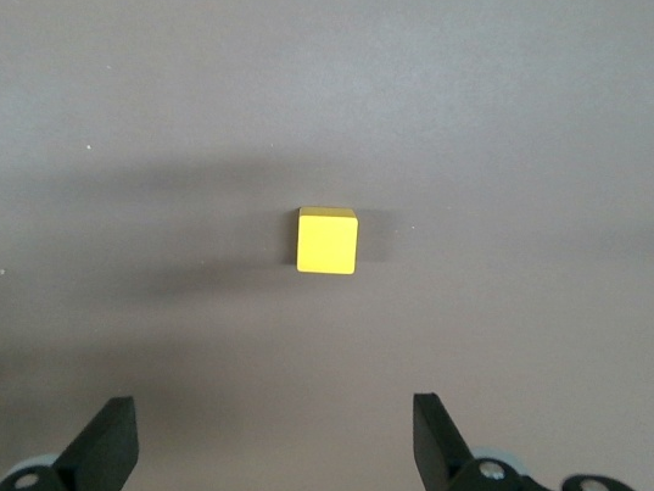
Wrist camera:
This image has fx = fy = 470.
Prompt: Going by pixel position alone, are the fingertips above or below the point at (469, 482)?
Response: above

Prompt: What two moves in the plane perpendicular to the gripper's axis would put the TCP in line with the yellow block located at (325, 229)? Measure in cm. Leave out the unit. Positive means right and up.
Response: (+3.0, +3.3)

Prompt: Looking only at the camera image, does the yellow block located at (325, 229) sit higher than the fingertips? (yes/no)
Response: yes

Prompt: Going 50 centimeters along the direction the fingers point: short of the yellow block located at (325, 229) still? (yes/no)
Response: no

